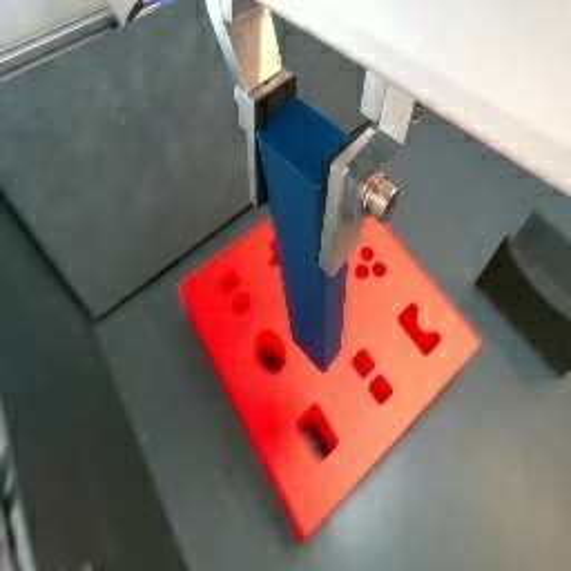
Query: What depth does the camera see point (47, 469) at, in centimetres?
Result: 24.3 cm
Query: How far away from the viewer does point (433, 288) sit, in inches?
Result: 15.1 in
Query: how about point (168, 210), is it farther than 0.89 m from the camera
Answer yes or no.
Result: No
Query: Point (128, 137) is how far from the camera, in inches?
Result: 16.0 in
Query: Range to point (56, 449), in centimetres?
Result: 26.1 cm
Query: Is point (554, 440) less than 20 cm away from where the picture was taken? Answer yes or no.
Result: No
